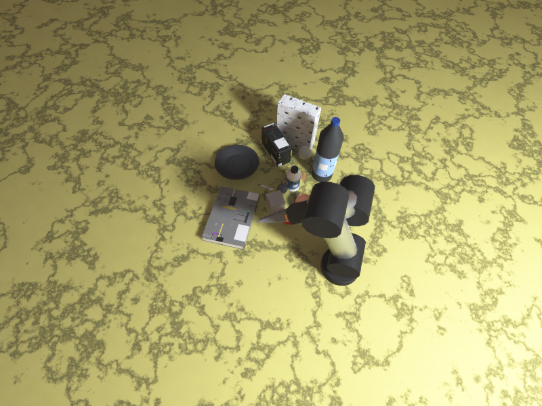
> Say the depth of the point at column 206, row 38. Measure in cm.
184 centimeters.
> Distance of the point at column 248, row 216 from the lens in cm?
I'd estimate 122 centimeters.
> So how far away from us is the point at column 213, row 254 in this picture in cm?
Close to 117 centimeters.
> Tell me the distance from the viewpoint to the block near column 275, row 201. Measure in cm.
Close to 122 centimeters.
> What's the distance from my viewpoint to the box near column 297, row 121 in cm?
Around 130 centimeters.
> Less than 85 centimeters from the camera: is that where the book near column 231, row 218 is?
nope
